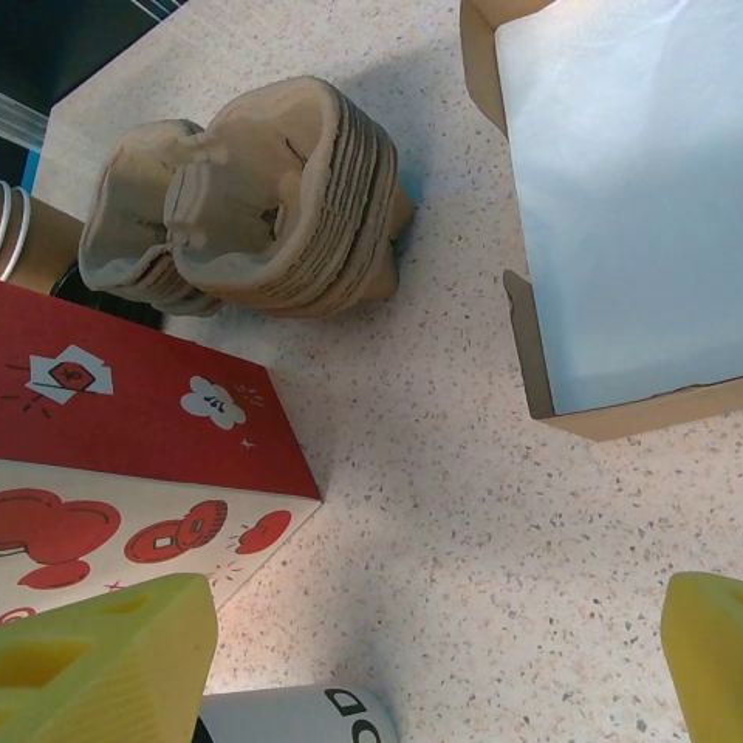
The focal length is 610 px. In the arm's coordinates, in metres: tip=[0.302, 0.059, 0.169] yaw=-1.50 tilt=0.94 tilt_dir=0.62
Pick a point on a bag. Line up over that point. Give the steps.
Bag: pixel (70, 449)
Spot straight below the gripper: (694, 582)
Gap right in the picture ≈ -0.199 m
Gap up in the picture ≈ 0.051 m
Picture right, in the arm's axes = (cos(yaw), sin(yaw)) = (cos(-1.50), sin(-1.50)) = (0.071, -0.997)
Picture up, in the arm's axes = (-sin(yaw), cos(yaw)) = (0.997, 0.071)
Move = gap right × picture right + gap up × picture up = -0.199 × (0.071, -0.997) + 0.051 × (0.997, 0.071) = (0.037, 0.202) m
Target = tip + move = (0.302, 0.059) + (0.037, 0.202) = (0.339, 0.261) m
Length of the move = √(0.037² + 0.202²) = 0.205 m
Lined up before the move (within 0.02 m)? 0.205 ≥ 0.02, so no
